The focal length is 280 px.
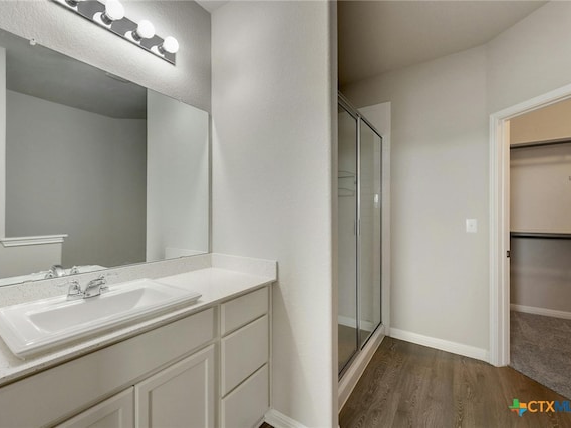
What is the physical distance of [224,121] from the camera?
73.9 inches

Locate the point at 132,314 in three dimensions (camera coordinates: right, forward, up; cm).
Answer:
(-55, 97, -36)

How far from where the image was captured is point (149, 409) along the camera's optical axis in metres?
1.00

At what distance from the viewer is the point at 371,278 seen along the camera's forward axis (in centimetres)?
262

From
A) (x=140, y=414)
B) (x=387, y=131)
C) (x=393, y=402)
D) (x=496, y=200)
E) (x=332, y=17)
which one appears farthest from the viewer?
(x=387, y=131)

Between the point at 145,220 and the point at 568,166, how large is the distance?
13.4ft

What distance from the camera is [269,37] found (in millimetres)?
1643

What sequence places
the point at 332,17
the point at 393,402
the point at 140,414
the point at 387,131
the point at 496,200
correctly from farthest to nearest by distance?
the point at 387,131, the point at 496,200, the point at 393,402, the point at 332,17, the point at 140,414

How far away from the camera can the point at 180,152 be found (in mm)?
1818

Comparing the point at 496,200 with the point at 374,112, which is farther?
the point at 374,112

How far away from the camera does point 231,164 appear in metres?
1.83

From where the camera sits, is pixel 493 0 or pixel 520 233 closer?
pixel 493 0

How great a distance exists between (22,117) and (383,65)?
2746mm

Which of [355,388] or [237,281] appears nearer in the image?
[237,281]

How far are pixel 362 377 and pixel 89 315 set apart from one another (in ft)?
6.13

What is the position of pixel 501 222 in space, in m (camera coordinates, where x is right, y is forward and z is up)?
(1.68, 2.23, -0.06)

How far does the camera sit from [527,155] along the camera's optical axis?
10.5ft

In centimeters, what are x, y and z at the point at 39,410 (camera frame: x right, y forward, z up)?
(-68, 74, -55)

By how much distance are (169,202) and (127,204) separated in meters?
0.26

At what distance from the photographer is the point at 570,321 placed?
119 inches

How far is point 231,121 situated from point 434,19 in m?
1.65

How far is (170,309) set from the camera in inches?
42.7

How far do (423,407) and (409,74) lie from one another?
2726mm
